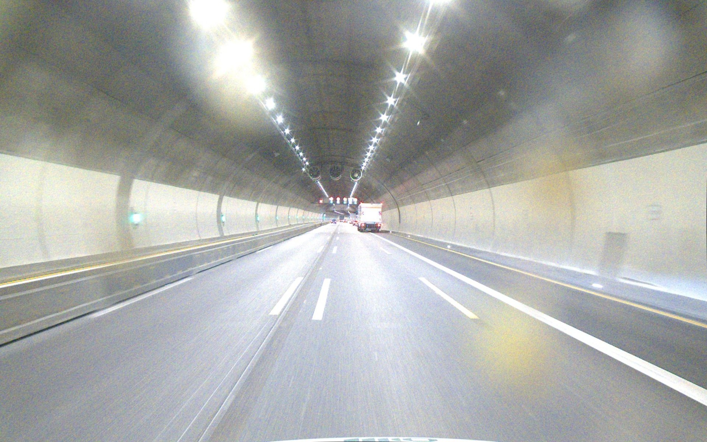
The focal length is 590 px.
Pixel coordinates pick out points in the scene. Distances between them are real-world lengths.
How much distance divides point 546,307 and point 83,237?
17045 millimetres

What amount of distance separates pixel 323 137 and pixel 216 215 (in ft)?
38.5

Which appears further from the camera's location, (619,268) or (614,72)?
(619,268)

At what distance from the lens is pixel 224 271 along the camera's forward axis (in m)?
17.0

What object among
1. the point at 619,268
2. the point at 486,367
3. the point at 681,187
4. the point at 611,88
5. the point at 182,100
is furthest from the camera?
the point at 182,100

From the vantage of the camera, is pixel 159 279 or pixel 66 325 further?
pixel 159 279

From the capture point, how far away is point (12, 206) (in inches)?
667

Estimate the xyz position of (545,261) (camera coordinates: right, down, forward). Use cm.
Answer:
(660, 148, 2102)

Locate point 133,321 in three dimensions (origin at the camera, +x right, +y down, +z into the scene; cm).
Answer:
(-334, 147, 879)

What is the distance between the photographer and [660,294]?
12314mm

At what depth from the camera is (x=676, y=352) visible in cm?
712

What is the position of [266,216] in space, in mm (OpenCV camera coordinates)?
(-11603, -143, 74211)

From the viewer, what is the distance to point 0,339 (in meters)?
6.91

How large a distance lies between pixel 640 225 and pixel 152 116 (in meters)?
18.3

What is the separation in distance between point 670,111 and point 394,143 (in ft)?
102

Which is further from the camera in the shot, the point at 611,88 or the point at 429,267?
the point at 429,267

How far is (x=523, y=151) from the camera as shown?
22087 mm

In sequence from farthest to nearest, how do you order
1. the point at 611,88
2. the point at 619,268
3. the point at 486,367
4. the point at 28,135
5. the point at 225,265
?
1. the point at 225,265
2. the point at 28,135
3. the point at 619,268
4. the point at 611,88
5. the point at 486,367

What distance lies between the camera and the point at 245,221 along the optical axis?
58.0 metres

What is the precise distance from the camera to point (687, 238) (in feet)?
41.9

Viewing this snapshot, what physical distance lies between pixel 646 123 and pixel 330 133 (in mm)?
36002

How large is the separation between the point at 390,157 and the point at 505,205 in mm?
23950

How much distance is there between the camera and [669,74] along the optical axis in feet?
38.6
